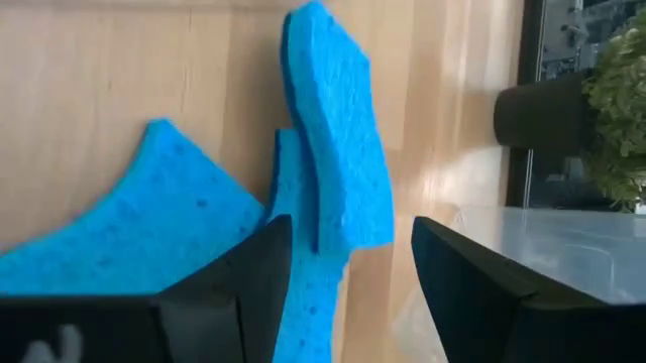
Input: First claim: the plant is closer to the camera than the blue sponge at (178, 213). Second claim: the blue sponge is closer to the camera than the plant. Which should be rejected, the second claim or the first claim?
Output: the first claim
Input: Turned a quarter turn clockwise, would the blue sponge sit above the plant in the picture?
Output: yes
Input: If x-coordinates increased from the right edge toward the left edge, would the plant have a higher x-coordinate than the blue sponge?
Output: no
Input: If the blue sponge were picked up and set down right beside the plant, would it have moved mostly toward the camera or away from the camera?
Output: away from the camera
